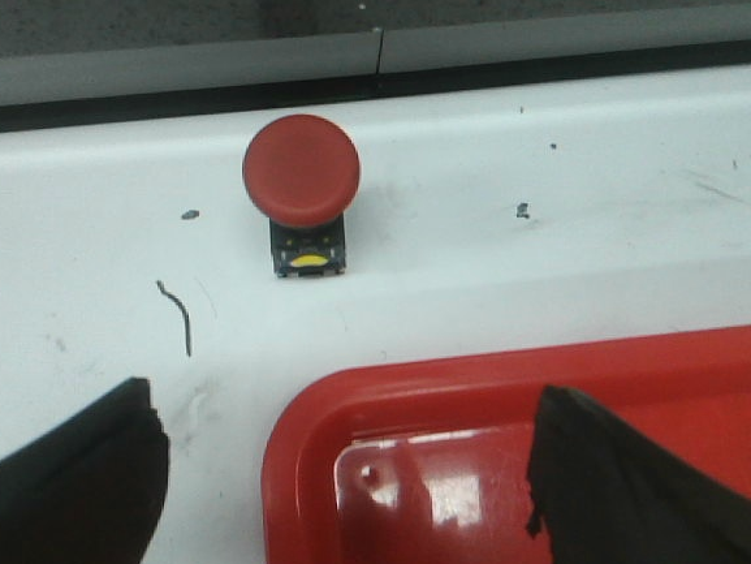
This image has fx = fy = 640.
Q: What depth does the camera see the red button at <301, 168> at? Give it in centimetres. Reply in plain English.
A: The range from the camera to the red button at <301, 168> is 20.8 centimetres.
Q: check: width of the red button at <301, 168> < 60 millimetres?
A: yep
